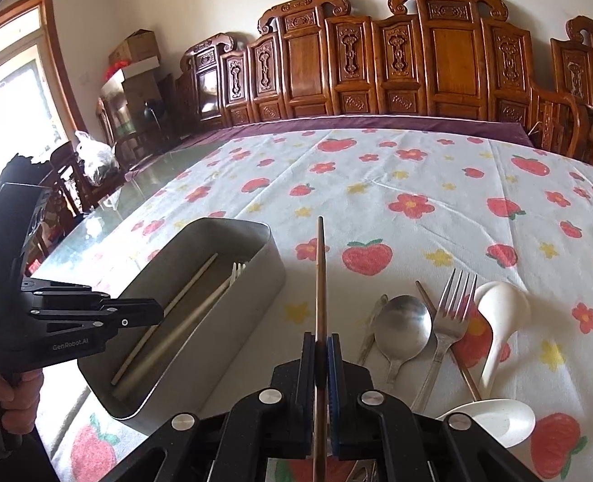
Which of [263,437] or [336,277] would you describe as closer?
[263,437]

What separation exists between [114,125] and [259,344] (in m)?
2.062

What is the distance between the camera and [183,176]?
646mm

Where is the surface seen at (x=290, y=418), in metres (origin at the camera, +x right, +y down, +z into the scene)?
(-0.003, 0.051, 0.069)

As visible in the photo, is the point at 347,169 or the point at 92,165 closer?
the point at 347,169

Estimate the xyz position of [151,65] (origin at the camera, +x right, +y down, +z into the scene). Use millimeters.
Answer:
(-1070, -1304, 1535)

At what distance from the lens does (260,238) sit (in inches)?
10.70

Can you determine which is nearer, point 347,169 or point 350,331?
point 350,331

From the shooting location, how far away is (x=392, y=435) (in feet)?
0.181

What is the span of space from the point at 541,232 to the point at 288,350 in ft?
1.011

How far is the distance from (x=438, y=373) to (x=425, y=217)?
190mm

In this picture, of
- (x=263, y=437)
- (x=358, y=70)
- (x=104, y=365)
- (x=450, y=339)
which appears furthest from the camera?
(x=358, y=70)

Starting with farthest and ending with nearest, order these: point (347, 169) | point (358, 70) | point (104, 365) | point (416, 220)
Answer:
point (358, 70) > point (347, 169) > point (416, 220) > point (104, 365)

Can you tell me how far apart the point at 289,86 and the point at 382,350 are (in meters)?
1.432

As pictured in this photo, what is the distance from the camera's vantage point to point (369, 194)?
362mm

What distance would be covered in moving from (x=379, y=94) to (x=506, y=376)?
1.234 m

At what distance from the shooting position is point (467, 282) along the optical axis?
8.38 inches

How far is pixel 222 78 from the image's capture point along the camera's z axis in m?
1.490

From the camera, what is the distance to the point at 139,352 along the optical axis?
0.781 feet

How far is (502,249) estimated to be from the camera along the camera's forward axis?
0.229 m

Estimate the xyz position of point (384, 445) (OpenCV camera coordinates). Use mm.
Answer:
(21, 50, 53)

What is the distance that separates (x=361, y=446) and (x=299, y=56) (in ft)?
4.965

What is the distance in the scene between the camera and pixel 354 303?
0.752 ft
